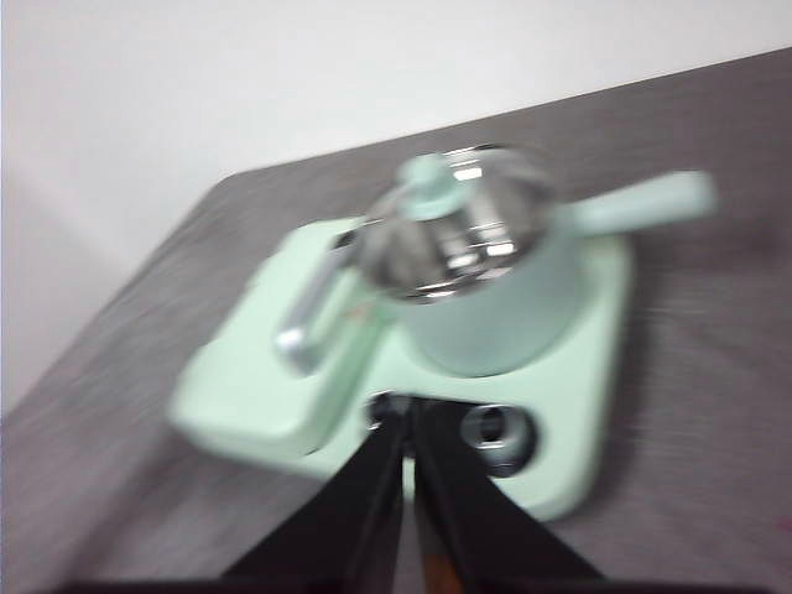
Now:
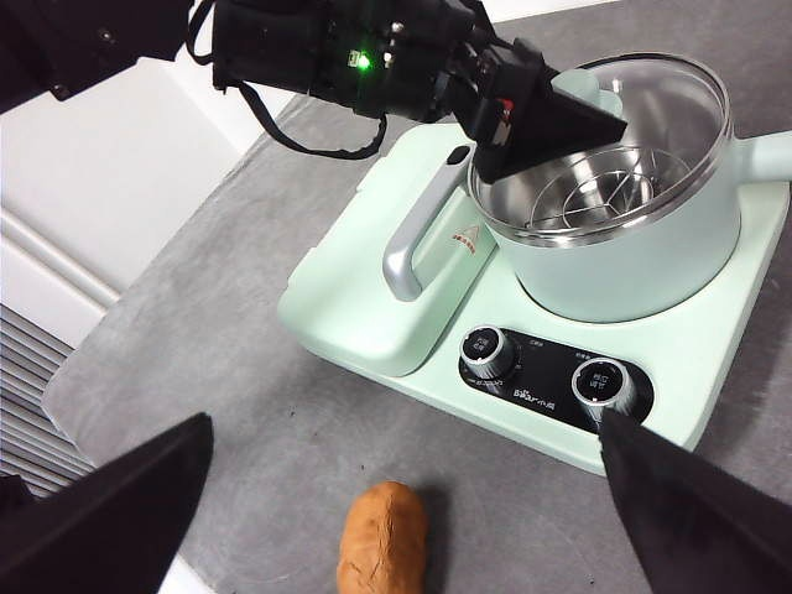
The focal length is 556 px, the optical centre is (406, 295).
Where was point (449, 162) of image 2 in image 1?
[336, 245]
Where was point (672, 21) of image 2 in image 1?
[524, 127]
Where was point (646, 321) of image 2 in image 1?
[525, 369]
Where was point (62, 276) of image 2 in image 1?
out of view
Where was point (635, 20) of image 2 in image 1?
[494, 128]
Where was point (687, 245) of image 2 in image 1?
[548, 293]
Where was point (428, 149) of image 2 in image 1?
[319, 240]
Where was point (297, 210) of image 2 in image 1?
[194, 316]
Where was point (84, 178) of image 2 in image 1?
out of view
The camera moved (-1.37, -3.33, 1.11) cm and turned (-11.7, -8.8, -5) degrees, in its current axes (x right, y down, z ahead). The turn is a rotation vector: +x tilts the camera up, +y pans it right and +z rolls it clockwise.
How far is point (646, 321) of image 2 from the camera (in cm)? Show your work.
In image 1: (525, 369)
Lens distortion: small
Without the rotation = (525, 369) rotated by (11.7, 8.8, 5) degrees = (615, 270)
Shift in y = 270 − 321 = -51 px
Pixels from centre = 270 − 295 = -25 px
Depth = (focal length × move down − pixels from centre × move ahead) / shift = (556 × (-3.33) − (-25) × 1.11) / (-51) = (-1851.48 − (-27.75)) / (-51) = -1823.73 / (-51) = 35.8 cm
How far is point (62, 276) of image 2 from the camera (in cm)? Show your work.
In image 1: out of view, so can't triangulate
Depth by eye ≈ 141.3 cm
